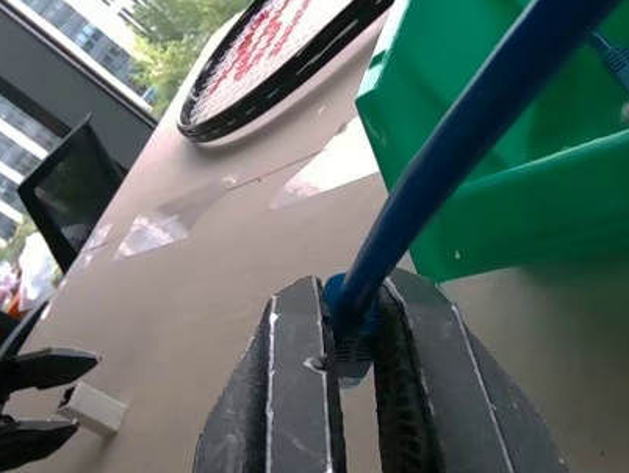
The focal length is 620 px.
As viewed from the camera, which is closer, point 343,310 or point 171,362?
point 343,310

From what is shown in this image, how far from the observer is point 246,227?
1.316ft

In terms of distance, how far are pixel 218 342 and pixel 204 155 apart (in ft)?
0.906

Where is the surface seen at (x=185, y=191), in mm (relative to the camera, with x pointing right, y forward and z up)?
(-114, 541, 39)

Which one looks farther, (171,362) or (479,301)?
(171,362)

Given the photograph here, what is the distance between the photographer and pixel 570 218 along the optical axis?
0.583ft

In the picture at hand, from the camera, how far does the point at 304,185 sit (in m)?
0.375

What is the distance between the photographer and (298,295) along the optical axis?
0.282 feet

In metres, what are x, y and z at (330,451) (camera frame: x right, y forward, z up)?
(0.002, 0.062, -0.021)

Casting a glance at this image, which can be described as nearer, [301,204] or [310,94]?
[301,204]

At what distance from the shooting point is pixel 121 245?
588mm

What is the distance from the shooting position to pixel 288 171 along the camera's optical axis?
407 millimetres

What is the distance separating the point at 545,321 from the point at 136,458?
8.83 inches

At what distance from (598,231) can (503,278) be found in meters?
0.046

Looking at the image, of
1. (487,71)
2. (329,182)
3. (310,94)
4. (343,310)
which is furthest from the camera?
(310,94)

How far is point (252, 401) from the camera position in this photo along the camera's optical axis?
0.068 m

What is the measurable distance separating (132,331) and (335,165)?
0.186 meters

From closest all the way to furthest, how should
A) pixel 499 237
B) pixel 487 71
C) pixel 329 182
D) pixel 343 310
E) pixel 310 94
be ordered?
pixel 487 71
pixel 343 310
pixel 499 237
pixel 329 182
pixel 310 94

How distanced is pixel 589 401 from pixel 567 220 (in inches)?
1.97

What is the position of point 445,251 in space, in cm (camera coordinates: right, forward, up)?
(4.2, 20.0, -0.5)

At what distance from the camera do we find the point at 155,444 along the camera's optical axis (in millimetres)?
313

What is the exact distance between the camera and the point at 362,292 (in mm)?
81
